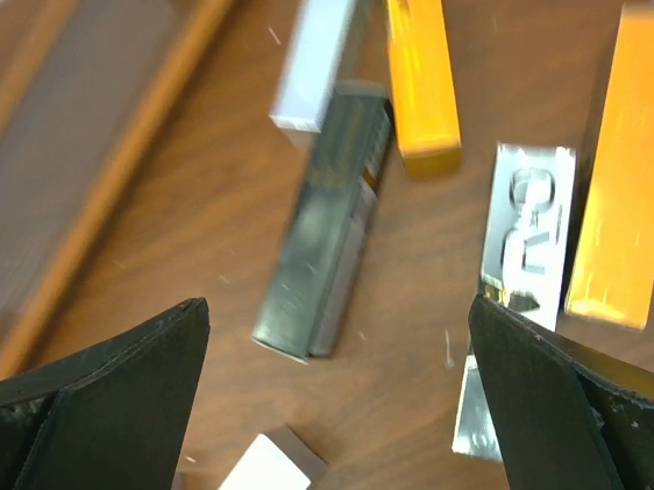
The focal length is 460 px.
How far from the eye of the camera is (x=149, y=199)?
0.41 m

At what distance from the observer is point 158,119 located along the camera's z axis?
1.315ft

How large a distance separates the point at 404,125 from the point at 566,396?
238 mm

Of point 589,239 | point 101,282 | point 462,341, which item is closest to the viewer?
point 589,239

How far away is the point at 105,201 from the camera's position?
0.39m

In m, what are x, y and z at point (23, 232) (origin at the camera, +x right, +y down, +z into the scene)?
(-0.285, -0.012, 0.436)

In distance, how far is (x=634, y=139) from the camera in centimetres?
25.5

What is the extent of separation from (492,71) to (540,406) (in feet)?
0.99

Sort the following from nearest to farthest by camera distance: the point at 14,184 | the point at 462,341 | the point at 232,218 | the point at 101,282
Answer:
the point at 462,341, the point at 232,218, the point at 101,282, the point at 14,184

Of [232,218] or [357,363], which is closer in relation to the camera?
[357,363]

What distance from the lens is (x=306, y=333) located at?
0.944 ft

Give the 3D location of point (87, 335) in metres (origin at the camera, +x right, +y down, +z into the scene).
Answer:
(-0.206, 0.078, 0.396)

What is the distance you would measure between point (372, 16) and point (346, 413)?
307 millimetres

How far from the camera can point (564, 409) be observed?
0.08 m

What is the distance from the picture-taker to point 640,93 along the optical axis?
259mm

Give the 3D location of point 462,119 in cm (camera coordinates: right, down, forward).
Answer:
(10.0, -9.3, 33.6)

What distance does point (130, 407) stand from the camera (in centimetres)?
9.6

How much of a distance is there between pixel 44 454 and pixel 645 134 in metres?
0.31

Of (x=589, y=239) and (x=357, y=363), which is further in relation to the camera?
(x=357, y=363)

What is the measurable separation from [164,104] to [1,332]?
10.02 inches

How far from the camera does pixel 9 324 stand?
418mm

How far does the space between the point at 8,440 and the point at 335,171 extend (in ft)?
0.84

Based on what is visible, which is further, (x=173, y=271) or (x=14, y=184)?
(x=14, y=184)
